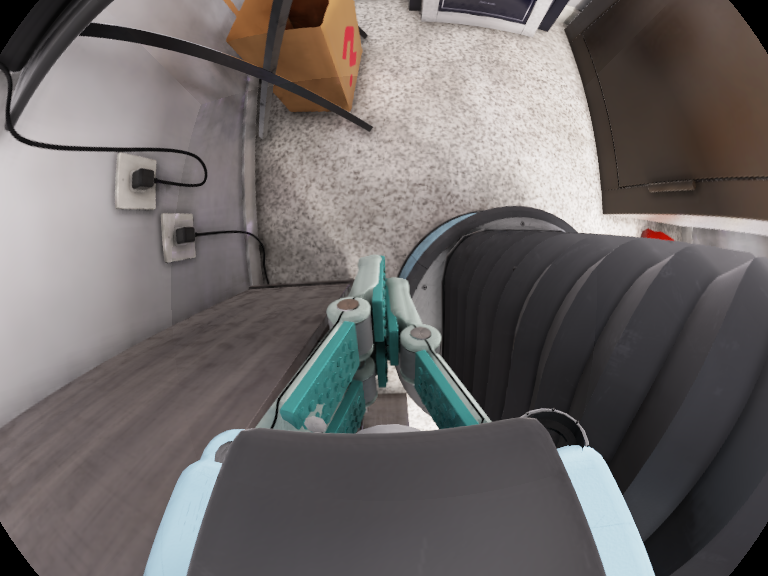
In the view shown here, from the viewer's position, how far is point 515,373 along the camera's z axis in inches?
7.05

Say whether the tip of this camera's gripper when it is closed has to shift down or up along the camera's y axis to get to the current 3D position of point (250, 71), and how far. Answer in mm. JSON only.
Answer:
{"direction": "up", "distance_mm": 338}

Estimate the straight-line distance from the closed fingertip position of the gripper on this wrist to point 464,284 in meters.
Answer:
0.233

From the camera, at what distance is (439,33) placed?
552mm

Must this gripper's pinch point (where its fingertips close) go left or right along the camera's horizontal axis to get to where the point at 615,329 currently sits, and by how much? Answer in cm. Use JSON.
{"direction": "right", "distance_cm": 10.8}

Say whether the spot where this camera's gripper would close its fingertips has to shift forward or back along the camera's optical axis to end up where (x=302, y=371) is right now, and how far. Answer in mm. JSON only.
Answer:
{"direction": "back", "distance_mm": 69}

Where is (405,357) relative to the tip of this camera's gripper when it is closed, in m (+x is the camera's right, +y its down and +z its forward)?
(0.007, 0.015, -0.038)

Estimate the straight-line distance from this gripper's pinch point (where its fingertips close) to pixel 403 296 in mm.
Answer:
14

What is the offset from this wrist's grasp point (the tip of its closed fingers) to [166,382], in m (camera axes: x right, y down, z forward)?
(-0.186, 0.071, 0.036)

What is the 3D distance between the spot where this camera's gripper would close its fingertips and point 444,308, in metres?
0.344

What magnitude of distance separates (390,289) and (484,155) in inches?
26.66

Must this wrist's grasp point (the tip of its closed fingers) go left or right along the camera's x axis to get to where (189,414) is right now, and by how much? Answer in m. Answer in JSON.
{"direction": "left", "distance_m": 0.130}

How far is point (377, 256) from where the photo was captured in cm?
13.1

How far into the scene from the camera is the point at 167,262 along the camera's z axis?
0.349 metres

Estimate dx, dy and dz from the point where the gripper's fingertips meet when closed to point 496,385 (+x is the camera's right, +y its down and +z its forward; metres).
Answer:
(0.103, 0.080, 0.092)

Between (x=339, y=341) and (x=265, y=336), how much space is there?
24.2 cm

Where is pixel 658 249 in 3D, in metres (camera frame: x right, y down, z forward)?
(0.176, -0.025, 0.108)

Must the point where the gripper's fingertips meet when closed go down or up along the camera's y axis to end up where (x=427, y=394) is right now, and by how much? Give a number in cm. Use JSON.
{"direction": "down", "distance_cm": 2.5}

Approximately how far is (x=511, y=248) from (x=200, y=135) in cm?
59.9

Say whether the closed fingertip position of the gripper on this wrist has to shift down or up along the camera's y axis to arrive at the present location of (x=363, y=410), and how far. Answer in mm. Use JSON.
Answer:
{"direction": "down", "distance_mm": 38}
